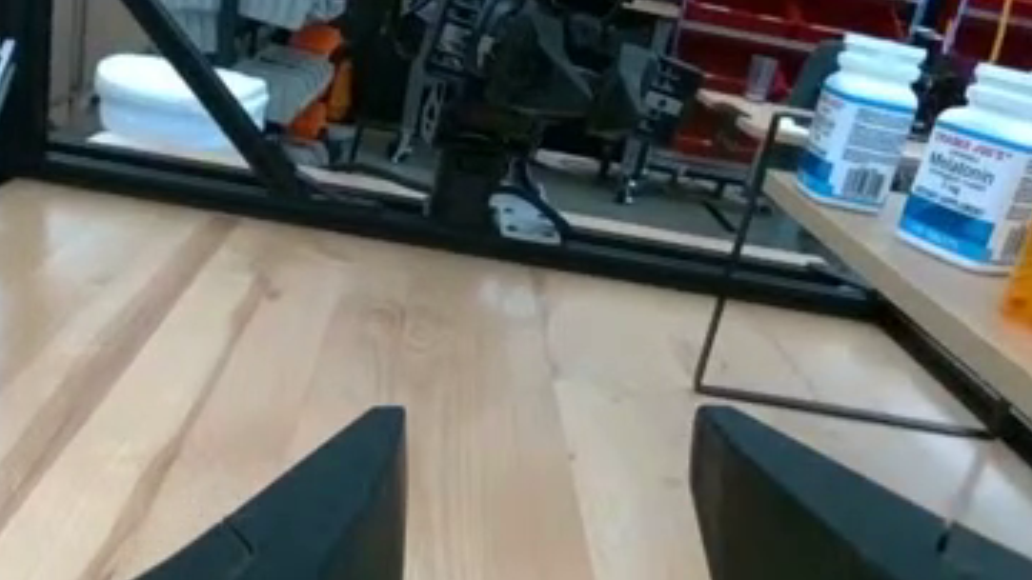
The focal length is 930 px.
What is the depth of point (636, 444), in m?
0.50
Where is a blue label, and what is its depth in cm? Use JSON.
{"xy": [933, 224], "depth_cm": 40.1}
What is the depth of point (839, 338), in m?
0.72
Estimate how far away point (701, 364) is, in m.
0.60
